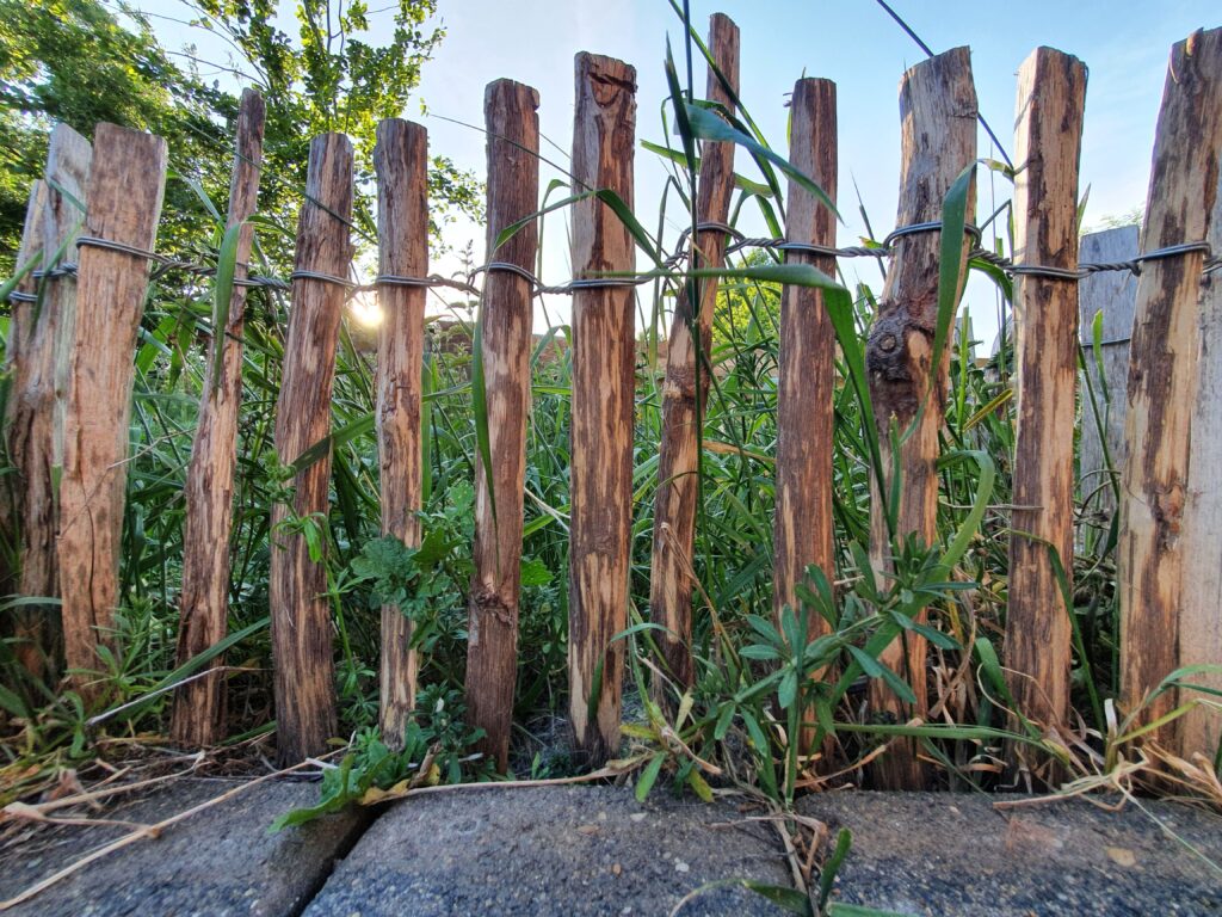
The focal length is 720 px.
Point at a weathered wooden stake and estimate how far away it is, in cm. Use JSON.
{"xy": [915, 348], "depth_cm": 50.2}
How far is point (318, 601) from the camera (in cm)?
56.3
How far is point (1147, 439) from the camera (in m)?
0.52
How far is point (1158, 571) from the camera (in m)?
0.52
